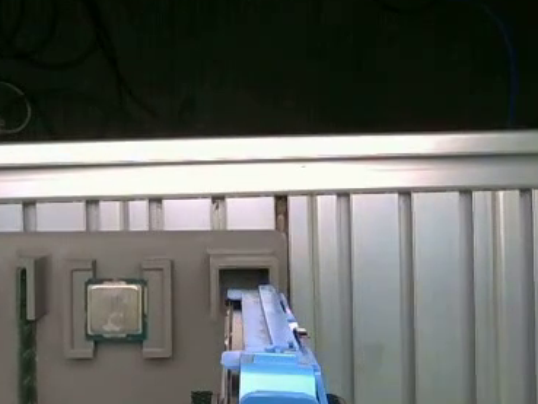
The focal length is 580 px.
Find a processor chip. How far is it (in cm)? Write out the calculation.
Pixel: (114, 301)
Endpoints: (115, 280), (115, 340)
Apparent span = 340 - 280 = 60 px
Real span ~ 3.6 cm
Distance = focal length * real span / apparent span = 580 * 3.6 / 60 = 34.8 cm
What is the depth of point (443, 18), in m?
1.220
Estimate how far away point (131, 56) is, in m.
1.200
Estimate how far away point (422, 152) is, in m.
0.370
